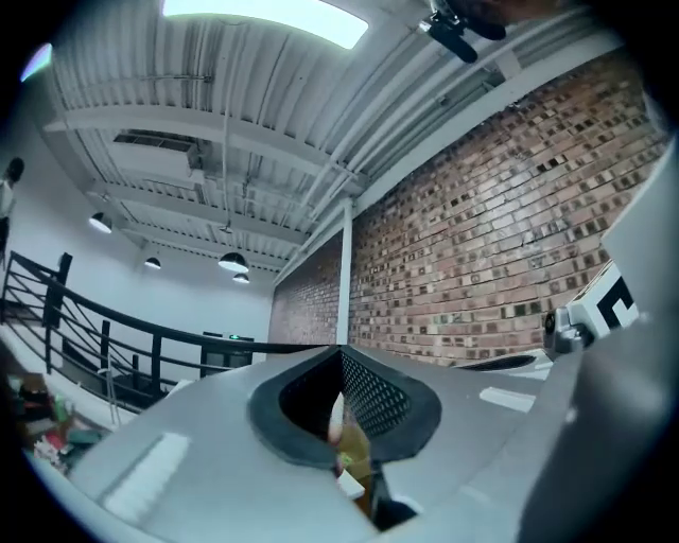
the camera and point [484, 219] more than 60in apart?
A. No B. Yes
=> A
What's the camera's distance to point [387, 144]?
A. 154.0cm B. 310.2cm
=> A
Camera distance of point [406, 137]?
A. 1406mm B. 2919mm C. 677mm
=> A
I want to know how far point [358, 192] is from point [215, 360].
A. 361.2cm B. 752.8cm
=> B
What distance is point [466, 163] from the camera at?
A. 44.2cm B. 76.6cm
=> B
